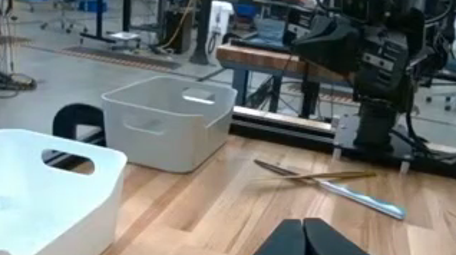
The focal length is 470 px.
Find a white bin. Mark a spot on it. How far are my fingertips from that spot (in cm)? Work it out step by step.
Where the fingertips would meet: pixel (307, 241), depth ≈ 11.0 cm
White bin: pixel (151, 133), depth ≈ 60.1 cm
Forward = object depth - fingertip depth = 60.1 - 11.0 = 49.1 cm
Right of the fingertips ≈ -15.6 cm
Down from the fingertips ≈ -5.3 cm
Total distance = √(forward² + right² + down²) = √(49.1² + (-15.6)² + (-5.3)²) = 51.8 cm
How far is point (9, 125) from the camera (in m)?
2.964
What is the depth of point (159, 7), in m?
5.136
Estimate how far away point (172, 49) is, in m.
5.240
